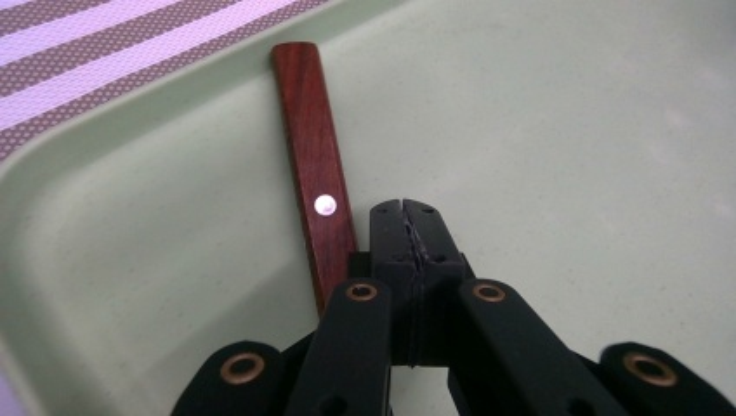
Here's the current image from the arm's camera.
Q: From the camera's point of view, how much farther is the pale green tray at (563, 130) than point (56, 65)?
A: 0.028 m
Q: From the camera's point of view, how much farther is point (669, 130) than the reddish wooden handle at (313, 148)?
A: 0.046 m
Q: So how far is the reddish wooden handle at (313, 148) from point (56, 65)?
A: 0.090 m
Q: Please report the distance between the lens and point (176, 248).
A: 0.104 m
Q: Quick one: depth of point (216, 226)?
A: 0.109 m
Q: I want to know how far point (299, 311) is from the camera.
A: 0.103 m
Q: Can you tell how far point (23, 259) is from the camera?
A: 0.094 m
